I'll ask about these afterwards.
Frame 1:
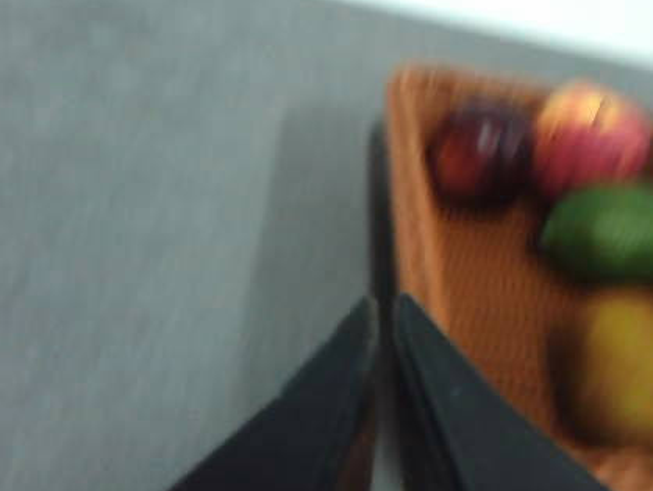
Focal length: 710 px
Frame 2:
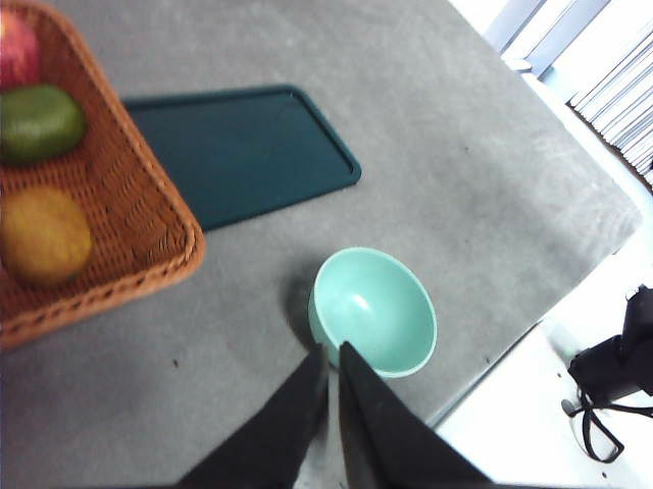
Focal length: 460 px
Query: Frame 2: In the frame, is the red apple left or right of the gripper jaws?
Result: Left.
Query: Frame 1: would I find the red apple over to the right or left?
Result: Right.
